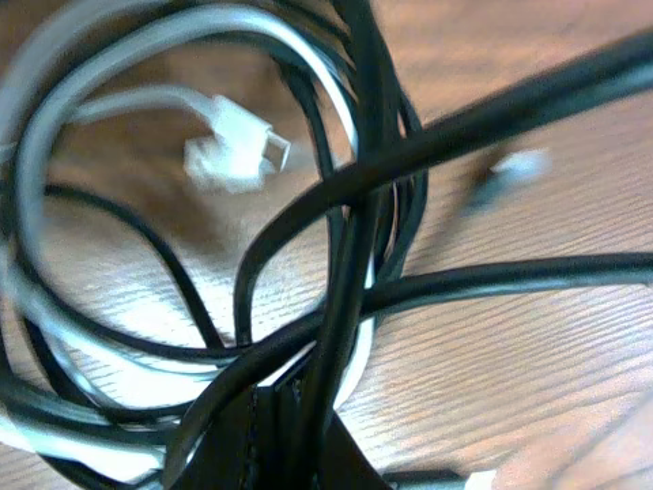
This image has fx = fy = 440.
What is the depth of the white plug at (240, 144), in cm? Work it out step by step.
Physical span ≈ 3.1 cm
Edge pixels: (215, 187), (257, 117)
Apparent span = sqrt((257 - 215)^2 + (187 - 117)^2) = 82 px
Depth = focal length * physical span / apparent span = 440 * 3.1 / 82 = 16.6 cm
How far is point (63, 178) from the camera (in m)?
0.154
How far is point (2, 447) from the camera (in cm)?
16.8
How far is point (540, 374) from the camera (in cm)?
23.9
